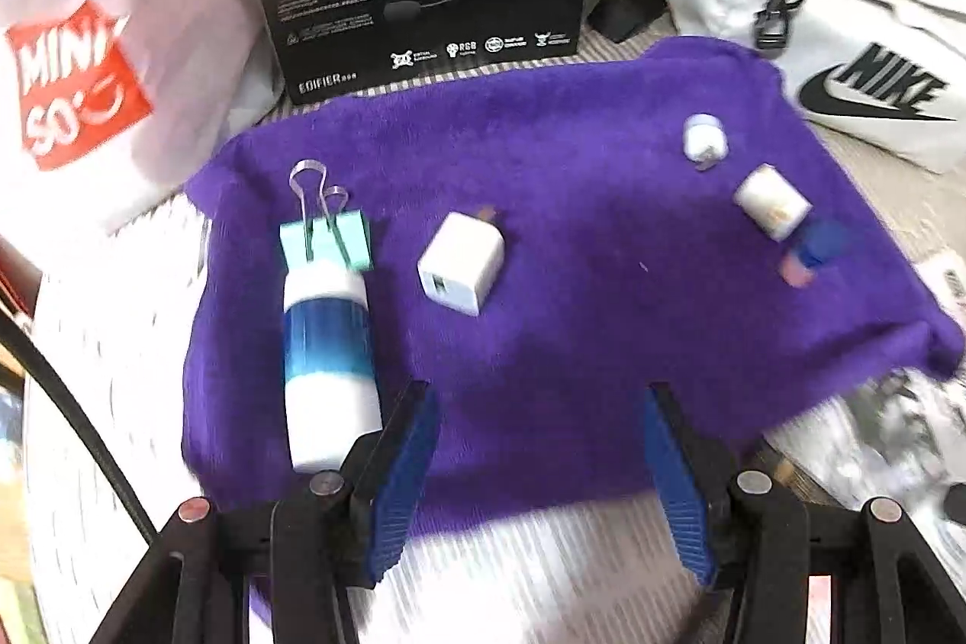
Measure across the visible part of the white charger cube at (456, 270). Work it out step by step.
Actual size ≈ 3.9 cm
Opposite edges: (441, 303), (481, 220)
Size in the image = √((481 - 441)² + (303 - 220)²) = 92 px
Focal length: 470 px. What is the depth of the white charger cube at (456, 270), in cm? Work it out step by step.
Distance from the camera = focal length · actual size / size in the image = 470 · 3.9 / 92 = 19.9 cm
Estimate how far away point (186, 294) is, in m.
0.20
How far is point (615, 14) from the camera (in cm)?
33.3
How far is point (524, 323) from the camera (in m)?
0.20
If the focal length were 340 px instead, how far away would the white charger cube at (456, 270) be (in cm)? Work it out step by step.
Distance from the camera = focal length · actual size / size in the image = 340 · 3.9 / 92 = 14.4 cm
